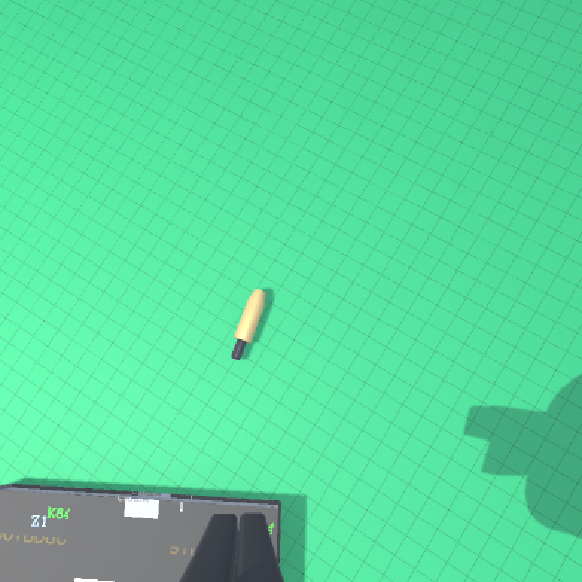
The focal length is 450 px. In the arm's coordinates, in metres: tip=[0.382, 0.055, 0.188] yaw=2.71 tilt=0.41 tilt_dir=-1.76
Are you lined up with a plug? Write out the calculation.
Plug: pixel (249, 322)
Spot straight below the gripper: (280, 472)
Error right in the image ≈ -0.014 m
Error up in the image ≈ 0.080 m
Image right, in the arm's axes = (cos(yaw), sin(yaw)) = (cos(2.71), sin(2.71)) = (-0.908, 0.418)
Image up, in the arm's axes = (-sin(yaw), cos(yaw)) = (-0.418, -0.908)
Move = error right × image right + error up × image up = -0.014 × (-0.908, 0.418) + 0.080 × (-0.418, -0.908) = (-0.021, -0.078) m
Target = tip + move = (0.382, 0.055) + (-0.021, -0.078) = (0.361, -0.023) m
Distance to move = √((-0.021)² + (-0.078)²) = 0.081 m
Lined up (within 0.02 m)? 0.081 ≥ 0.02, so no
